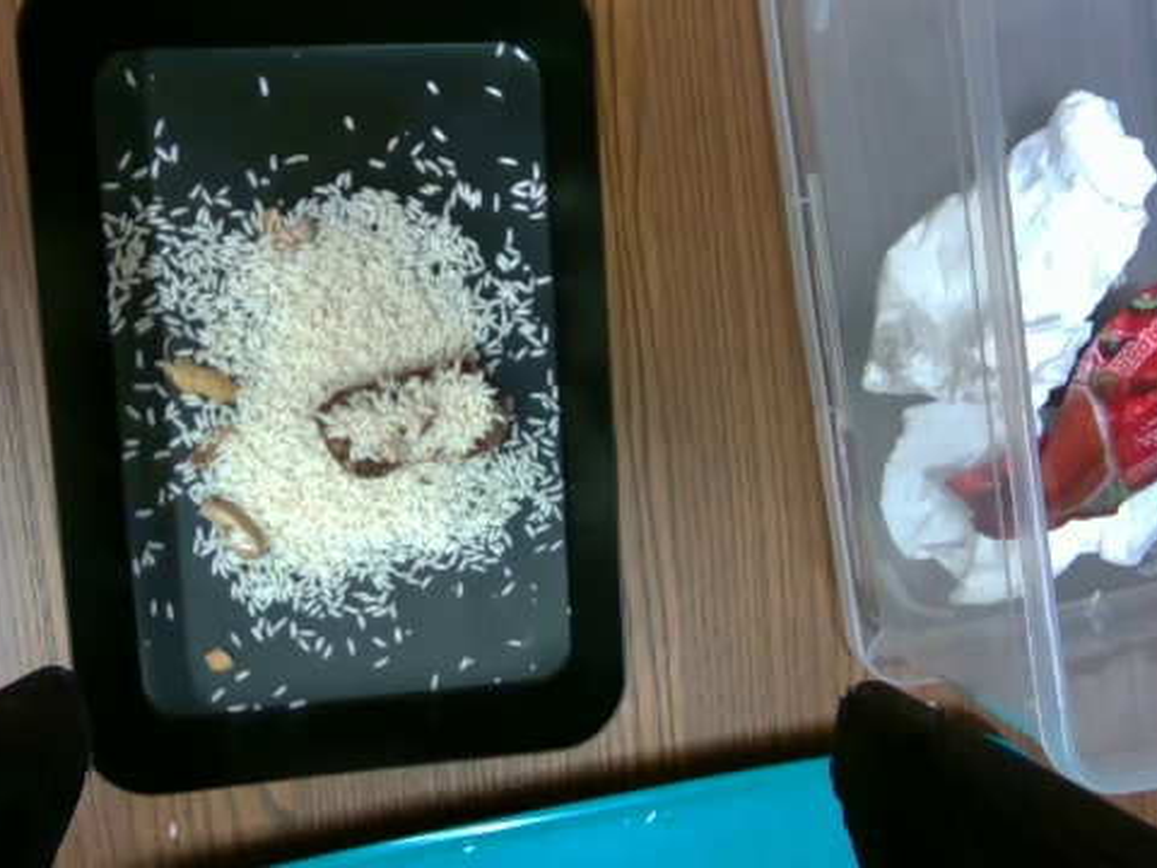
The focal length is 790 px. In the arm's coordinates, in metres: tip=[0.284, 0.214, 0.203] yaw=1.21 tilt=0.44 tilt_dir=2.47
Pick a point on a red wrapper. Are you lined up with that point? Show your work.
Red wrapper: pixel (1146, 418)
Where the gripper would land: (385, 506)
Offset right in the picture ≈ 0.293 m
Offset up in the picture ≈ 0.038 m
Picture right, in the arm's axes = (cos(yaw), sin(yaw)) = (cos(1.21), sin(1.21)) = (0.353, 0.936)
Picture up, in the arm's axes = (-sin(yaw), cos(yaw)) = (-0.936, 0.353)
Move = offset right × picture right + offset up × picture up = 0.293 × (0.353, 0.936) + 0.038 × (-0.936, 0.353) = (0.068, 0.288) m
Goal = tip + move = (0.284, 0.214) + (0.068, 0.288) = (0.352, 0.502) m
Length of the move = √(0.068² + 0.288²) = 0.296 m
Lined up (within 0.02 m)? 0.296 ≥ 0.02, so no
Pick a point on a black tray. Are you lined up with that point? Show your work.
Black tray: pixel (536, 698)
Where the gripper would land: (385, 506)
Offset right in the picture ≈ 0.060 m
Offset up in the picture ≈ -0.077 m
Picture right, in the arm's axes = (cos(yaw), sin(yaw)) = (cos(1.21), sin(1.21)) = (0.353, 0.936)
Picture up, in the arm's axes = (-sin(yaw), cos(yaw)) = (-0.936, 0.353)
Move = offset right × picture right + offset up × picture up = 0.060 × (0.353, 0.936) + (-0.077) × (-0.936, 0.353) = (0.093, 0.029) m
Goal = tip + move = (0.284, 0.214) + (0.093, 0.029) = (0.377, 0.243) m
Length of the move = √(0.093² + 0.029²) = 0.097 m
Lined up (within 0.02 m)? 0.097 ≥ 0.02, so no
